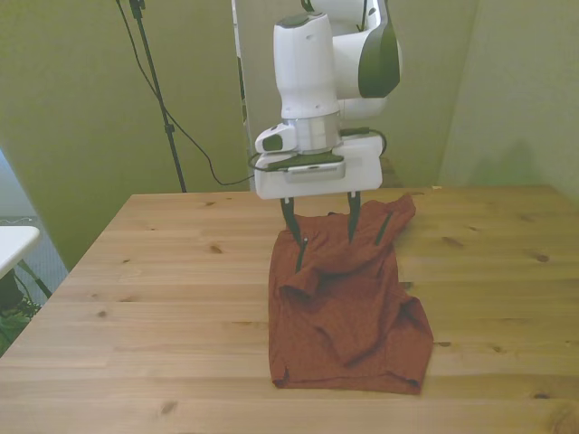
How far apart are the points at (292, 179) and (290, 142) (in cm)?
6.7
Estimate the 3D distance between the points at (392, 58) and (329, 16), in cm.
23.9
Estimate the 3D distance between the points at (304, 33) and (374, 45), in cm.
11.7
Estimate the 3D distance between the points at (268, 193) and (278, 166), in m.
0.048
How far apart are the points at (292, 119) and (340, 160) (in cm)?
9.8
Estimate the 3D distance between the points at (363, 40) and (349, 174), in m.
0.195
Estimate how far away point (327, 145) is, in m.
0.517
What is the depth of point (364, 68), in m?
0.522
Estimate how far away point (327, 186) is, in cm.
56.4
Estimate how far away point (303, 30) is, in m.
0.456
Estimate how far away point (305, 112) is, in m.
0.495
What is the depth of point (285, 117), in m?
0.515
